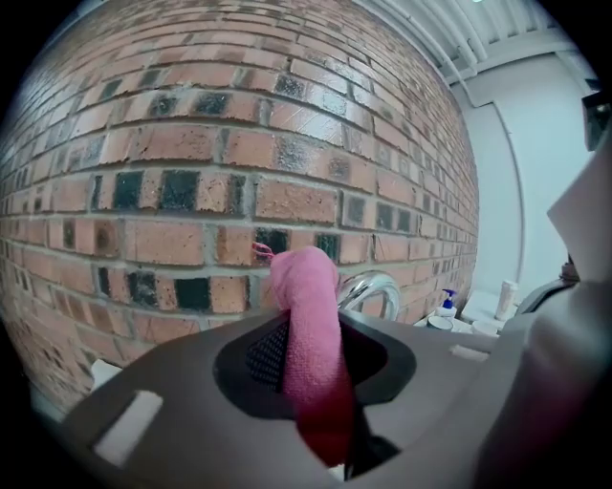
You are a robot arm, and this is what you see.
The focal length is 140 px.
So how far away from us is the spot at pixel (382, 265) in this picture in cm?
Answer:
25.8 centimeters
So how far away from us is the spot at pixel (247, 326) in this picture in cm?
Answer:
7.0 centimeters
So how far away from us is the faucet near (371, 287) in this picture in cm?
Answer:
12.7 centimeters
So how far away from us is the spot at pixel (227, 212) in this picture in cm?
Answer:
15.2 centimeters
